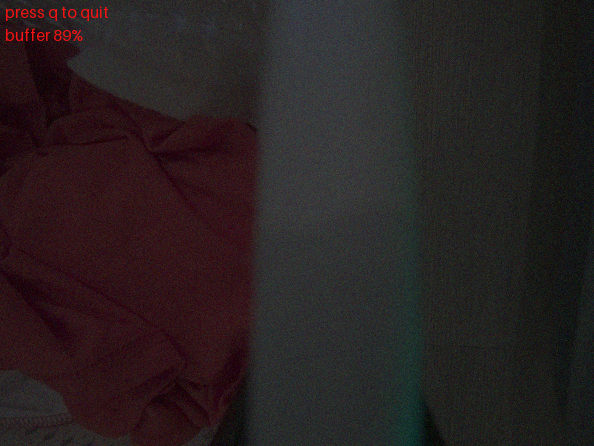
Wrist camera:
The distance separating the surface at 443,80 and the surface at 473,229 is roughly 5.2 inches.
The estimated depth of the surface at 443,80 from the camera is 11.0 inches.
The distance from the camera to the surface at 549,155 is 10.6 inches.
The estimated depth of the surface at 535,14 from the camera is 10.2 inches.
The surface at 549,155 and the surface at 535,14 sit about 4.7 inches from each other.
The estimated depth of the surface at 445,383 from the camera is 11.7 inches.
